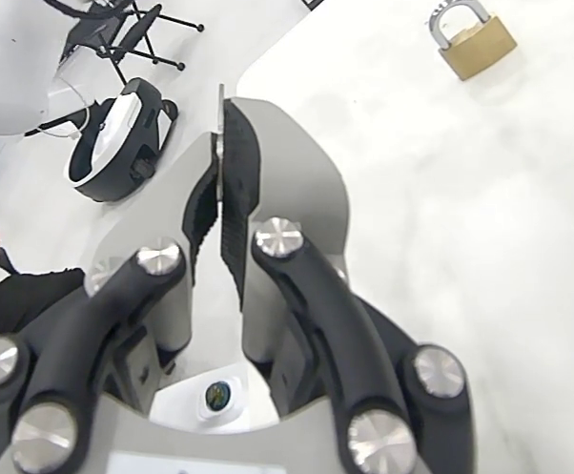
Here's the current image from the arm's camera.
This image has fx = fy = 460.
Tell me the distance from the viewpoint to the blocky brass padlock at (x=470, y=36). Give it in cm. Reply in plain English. The z-distance from the camera to the blocky brass padlock at (x=470, y=36) is 32.6 centimeters.
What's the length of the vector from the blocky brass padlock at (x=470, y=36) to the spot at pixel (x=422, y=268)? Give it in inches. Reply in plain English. The blocky brass padlock at (x=470, y=36) and the spot at pixel (x=422, y=268) are 6.5 inches apart.
